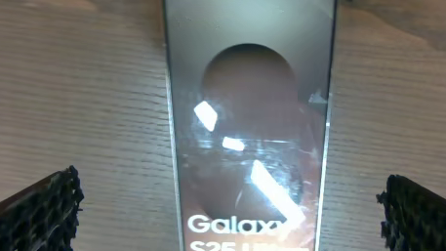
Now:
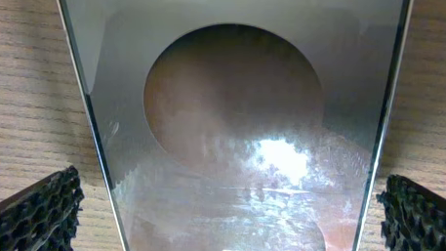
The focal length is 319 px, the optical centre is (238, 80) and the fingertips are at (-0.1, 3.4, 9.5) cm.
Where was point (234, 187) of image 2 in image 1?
[247, 139]
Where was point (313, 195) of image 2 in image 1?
[294, 144]
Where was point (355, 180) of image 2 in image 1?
[317, 133]
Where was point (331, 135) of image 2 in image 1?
[301, 104]
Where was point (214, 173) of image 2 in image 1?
[236, 129]
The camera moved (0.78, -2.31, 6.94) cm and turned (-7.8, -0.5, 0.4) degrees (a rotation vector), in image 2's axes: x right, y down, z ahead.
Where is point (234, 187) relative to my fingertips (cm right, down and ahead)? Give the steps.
In image 1: (247, 139)
Lens distortion: small
Without the rotation = (247, 139) rotated by (7.8, 0.5, -0.4) degrees = (250, 95)
Parallax in y = 95 - 187 = -92 px
Pixels from centre = 95 - 80 = 15 px
Depth = (focal length * move down - pixels from centre * move ahead) / parallax = (319 * (-2.31) - 15 * 6.94) / (-92) = (-736.89 - 104.1) / (-92) = -840.99 / (-92) = 9.1 cm
Right of the camera = (x - centre x) * depth / focal length = (234 - 238) * 9.1 / 319 = -0.1 cm
Down from the camera = (y - centre y) * depth / focal length = (187 - 80) * 9.1 / 319 = 3.1 cm
Offset = (right, down, depth) - fingertips = (-0.1, 3.1, 9.1) - (-0.1, 3.4, 9.5) = (0.0, -0.3, -0.4) cm
Is that point where the fingertips would close? yes
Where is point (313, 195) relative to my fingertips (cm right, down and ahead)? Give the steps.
In image 1: (294, 144)
Lens distortion: small
Without the rotation = (294, 144) rotated by (7.8, 0.5, -0.4) degrees = (296, 99)
Parallax in y = 99 - 195 = -96 px
Pixels from centre = 99 - 80 = 19 px
Depth = (focal length * move down - pixels from centre * move ahead) / parallax = (319 * (-2.31) - 19 * 6.94) / (-96) = (-736.89 - 131.86) / (-96) = -868.75 / (-96) = 9.0 cm
Right of the camera = (x - centre x) * depth / focal length = (313 - 238) * 9.0 / 319 = 2.1 cm
Down from the camera = (y - centre y) * depth / focal length = (195 - 80) * 9.0 / 319 = 3.2 cm
Offset = (right, down, depth) - fingertips = (2.1, 3.2, 9.0) - (-0.1, 3.4, 9.5) = (2.2, -0.2, -0.5) cm
Is that point where the fingertips would close? maybe
